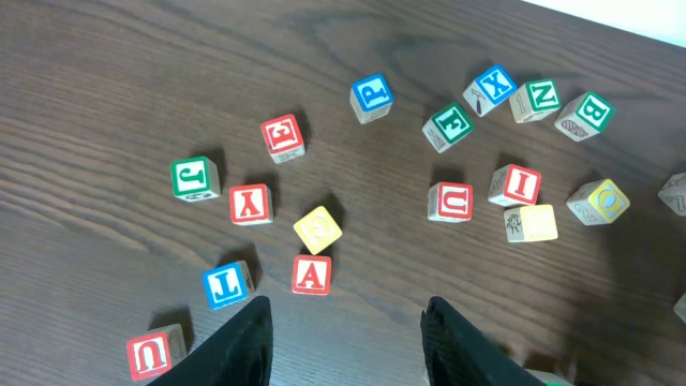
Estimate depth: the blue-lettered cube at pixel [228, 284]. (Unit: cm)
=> 27.5cm
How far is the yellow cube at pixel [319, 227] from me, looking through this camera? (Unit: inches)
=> 11.3in
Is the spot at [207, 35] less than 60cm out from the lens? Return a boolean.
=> true
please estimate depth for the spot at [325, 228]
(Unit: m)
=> 0.286m
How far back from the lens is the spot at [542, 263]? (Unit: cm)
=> 32.2cm
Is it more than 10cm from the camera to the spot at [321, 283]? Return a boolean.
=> true
